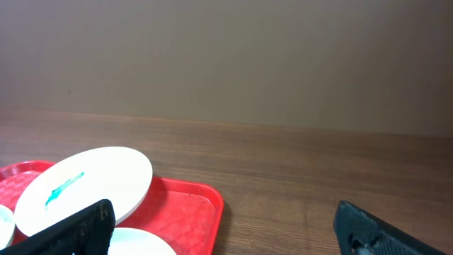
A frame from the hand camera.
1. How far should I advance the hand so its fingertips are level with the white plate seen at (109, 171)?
258 mm.
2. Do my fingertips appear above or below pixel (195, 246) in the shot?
Above.
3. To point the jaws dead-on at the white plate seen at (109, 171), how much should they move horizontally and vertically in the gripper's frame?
Left 203 mm; down 165 mm.
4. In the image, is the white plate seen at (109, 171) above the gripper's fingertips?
Yes.
